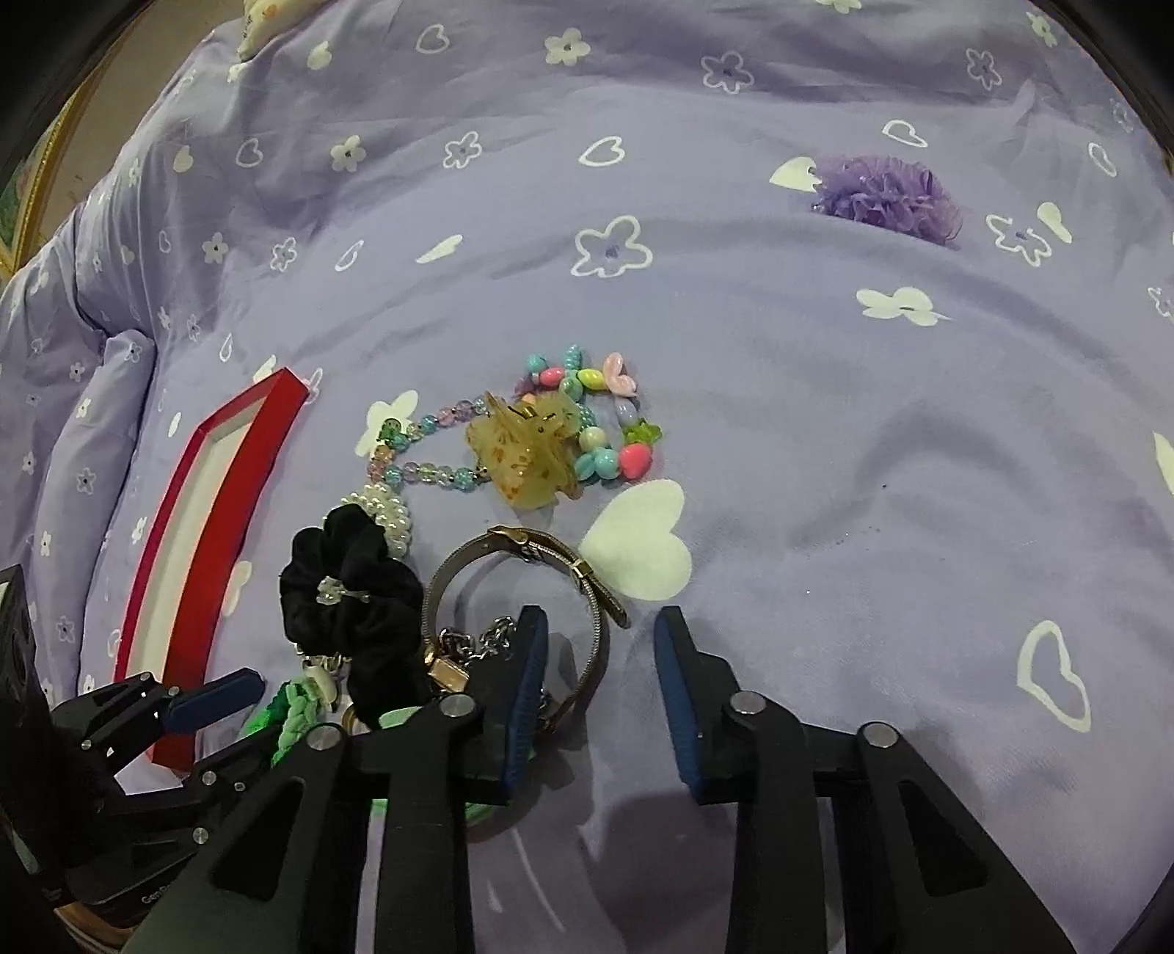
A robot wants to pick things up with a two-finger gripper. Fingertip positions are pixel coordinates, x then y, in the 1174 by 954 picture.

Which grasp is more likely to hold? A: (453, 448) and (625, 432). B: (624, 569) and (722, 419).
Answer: A

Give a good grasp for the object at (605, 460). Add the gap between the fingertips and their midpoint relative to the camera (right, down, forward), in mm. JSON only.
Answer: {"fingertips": [[460, 505], [622, 389]], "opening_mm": 71, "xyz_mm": [-20, -20, 156]}

